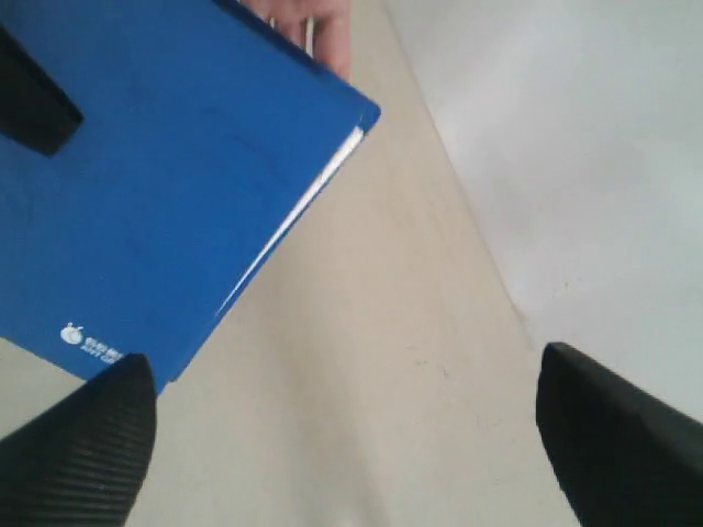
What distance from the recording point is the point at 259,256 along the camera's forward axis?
6.53 inches

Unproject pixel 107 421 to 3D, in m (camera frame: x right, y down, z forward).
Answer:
(-0.043, 0.031, 0.096)

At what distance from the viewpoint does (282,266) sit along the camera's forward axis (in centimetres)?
42.9

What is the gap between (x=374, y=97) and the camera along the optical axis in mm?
554

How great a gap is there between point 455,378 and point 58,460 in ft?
1.440

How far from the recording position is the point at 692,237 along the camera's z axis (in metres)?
0.414

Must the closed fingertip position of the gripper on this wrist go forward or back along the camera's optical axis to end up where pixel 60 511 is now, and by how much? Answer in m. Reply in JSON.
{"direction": "back", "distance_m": 0.039}

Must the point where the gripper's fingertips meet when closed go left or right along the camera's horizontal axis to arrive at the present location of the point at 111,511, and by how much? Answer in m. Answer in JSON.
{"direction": "left", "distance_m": 0.042}

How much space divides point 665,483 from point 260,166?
123 millimetres

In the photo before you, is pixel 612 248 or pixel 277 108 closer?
pixel 277 108

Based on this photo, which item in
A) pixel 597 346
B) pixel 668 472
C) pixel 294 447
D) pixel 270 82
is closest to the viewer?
pixel 668 472

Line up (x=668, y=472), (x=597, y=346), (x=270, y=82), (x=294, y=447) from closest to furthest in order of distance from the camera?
(x=668, y=472), (x=270, y=82), (x=294, y=447), (x=597, y=346)

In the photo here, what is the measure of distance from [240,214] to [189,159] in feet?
0.069

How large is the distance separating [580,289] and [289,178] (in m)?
0.409

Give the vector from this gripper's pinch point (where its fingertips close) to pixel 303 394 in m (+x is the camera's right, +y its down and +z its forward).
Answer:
(-0.034, 0.082, 0.282)

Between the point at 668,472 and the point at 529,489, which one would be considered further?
the point at 529,489

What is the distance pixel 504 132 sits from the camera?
52.6 centimetres

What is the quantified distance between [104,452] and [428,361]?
40.5 cm

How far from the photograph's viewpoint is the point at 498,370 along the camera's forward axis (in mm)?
519

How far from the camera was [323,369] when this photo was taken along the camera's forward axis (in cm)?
41.8

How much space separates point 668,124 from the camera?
41.3 centimetres

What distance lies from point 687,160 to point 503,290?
211 millimetres

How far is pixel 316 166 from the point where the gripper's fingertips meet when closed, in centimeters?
7.0

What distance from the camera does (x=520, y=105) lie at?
50.8 centimetres

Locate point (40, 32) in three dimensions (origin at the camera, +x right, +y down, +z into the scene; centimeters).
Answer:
(-8.0, -5.4, 14.2)

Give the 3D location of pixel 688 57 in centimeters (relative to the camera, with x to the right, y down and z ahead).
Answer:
(24.4, -13.3, 39.5)

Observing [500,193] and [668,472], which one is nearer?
[668,472]
